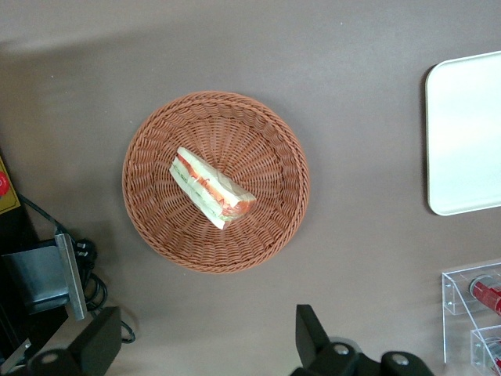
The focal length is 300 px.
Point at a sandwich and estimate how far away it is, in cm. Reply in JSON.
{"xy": [212, 188], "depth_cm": 42.6}
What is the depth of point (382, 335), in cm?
61.7
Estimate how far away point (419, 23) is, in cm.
47.5
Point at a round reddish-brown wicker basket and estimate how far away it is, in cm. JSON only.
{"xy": [156, 219], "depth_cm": 51.7}
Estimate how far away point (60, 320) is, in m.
0.534
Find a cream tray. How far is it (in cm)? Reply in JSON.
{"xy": [470, 133], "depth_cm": 51.8}
